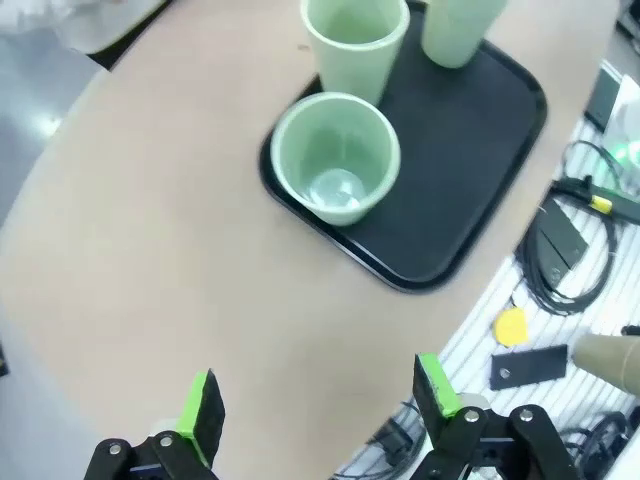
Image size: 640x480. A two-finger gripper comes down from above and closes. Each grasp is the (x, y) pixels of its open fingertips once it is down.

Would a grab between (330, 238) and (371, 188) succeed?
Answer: No

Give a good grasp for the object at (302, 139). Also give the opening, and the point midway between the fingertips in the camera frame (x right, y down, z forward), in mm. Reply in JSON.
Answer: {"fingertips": [[344, 181], [358, 245]], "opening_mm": 50, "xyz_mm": [25, -23, 274]}

